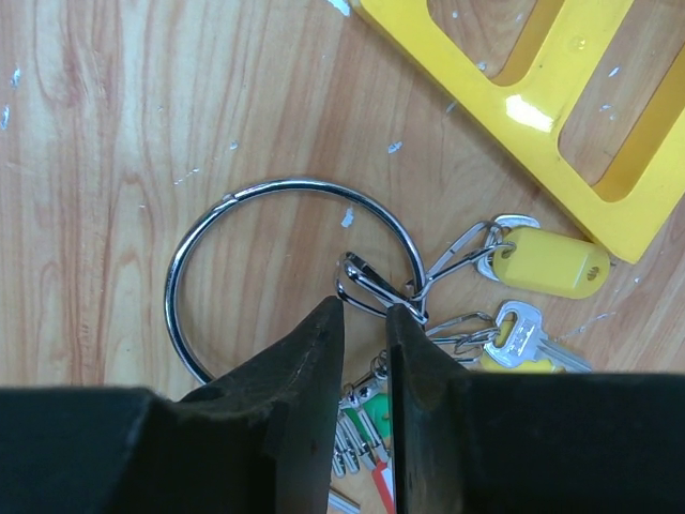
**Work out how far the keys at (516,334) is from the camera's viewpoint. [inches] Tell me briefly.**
Somewhere near 6.7 in.

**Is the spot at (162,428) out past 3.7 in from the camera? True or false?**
False

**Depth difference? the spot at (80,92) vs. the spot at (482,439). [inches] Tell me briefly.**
About 3.7 in.

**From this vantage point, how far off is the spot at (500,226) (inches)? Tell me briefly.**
Somewhere near 6.0 in.

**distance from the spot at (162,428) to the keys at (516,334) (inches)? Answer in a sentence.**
They're about 6.0 in apart.

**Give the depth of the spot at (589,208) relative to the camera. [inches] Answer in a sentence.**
The spot at (589,208) sits about 5.5 in away.

